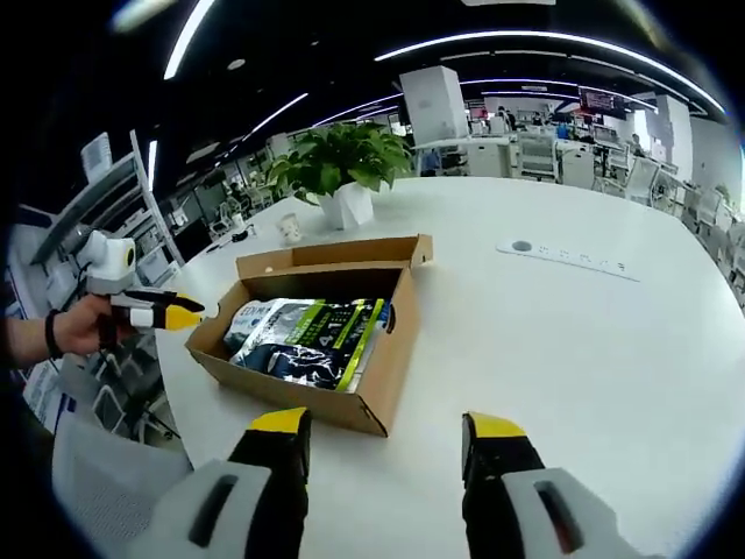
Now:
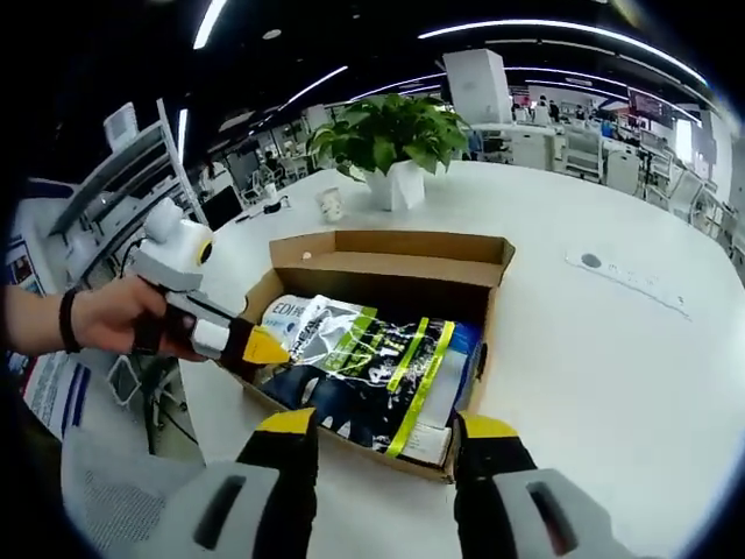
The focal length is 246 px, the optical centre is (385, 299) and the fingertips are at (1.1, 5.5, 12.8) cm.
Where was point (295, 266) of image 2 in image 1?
[257, 276]
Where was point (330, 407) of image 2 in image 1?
[289, 369]
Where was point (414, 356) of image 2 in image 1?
[353, 325]
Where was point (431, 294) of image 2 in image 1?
[360, 281]
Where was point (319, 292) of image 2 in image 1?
[279, 295]
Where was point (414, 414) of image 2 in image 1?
[353, 368]
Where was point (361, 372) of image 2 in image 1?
[313, 340]
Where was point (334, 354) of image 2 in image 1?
[293, 334]
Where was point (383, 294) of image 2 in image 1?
[326, 287]
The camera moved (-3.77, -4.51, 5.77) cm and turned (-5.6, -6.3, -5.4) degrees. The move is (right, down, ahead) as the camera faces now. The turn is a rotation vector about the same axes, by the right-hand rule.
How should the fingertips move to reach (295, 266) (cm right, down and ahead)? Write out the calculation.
In image 1: (257, 276)
Lens distortion: too large to triangulate
Estimated depth ≈ 30.9 cm
Right of the camera ≈ -12.0 cm
Down from the camera ≈ -4.5 cm
Offset = (right, down, depth) − fingertips = (-12.0, -4.5, 30.9) − (1.1, 5.5, 12.8) = (-13.1, -10.0, 18.1) cm
Between the fingers? no
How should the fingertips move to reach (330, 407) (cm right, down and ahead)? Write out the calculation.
In image 1: (289, 369)
Lens distortion: small
With the camera's turn undone = (289, 369) rotated by (5.6, 6.3, 5.4) degrees = (316, 334)
Parallax in y = 334 − 407 = -73 px
Pixels from centre = 334 − 299 = 35 px
Depth = (focal length × move down − pixels from centre × move ahead) ÷ parallax = (246 × (-4.51) − 35 × 5.77) ÷ (-73) = (-1109.46 − 201.95) ÷ (-73) = -1311.41 ÷ (-73) = 18.0 cm
Right of the camera ≈ -4.4 cm
Down from the camera ≈ 8.5 cm
Offset = (right, down, depth) − fingertips = (-4.4, 8.5, 18.0) − (1.1, 5.5, 12.8) = (-5.5, 3.0, 5.2) cm
Between the fingers? no
